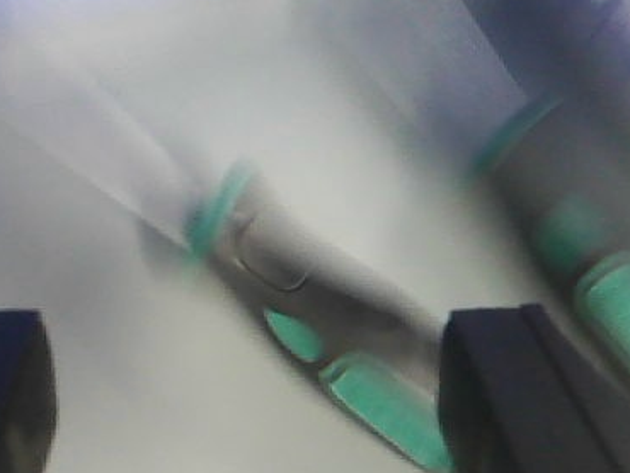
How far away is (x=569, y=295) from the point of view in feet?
0.92

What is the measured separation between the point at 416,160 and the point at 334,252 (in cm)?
5.2

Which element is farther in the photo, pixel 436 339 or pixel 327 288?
pixel 436 339

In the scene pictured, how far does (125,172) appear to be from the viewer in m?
0.24

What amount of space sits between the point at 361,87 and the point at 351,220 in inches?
2.16

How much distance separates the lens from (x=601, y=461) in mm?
83

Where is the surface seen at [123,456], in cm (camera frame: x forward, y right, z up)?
(20.9, -4.7, -5.4)

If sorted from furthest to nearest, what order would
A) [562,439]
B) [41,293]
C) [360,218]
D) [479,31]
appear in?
[479,31] > [360,218] > [41,293] > [562,439]

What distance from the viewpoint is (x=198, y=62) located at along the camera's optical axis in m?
0.27

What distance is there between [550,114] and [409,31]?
0.06m

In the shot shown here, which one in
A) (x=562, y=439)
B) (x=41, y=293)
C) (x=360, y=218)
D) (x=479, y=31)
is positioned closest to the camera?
(x=562, y=439)

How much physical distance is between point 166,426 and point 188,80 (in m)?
0.11

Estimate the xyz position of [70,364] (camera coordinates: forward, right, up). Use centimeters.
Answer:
(21.2, -6.1, -3.2)

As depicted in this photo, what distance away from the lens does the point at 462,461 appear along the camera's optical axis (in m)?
0.11

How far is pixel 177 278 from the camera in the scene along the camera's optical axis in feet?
0.77

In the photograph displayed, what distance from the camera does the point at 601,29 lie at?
0.35 meters

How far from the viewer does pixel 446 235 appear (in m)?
0.28

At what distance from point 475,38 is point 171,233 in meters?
0.16

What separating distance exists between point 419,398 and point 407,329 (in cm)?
2.2

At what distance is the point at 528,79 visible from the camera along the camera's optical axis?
34.0cm

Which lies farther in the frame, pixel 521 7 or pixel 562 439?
pixel 521 7

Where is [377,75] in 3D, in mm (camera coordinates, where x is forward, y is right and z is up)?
(303, 23, 58)

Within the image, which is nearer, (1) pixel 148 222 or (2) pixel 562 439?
(2) pixel 562 439
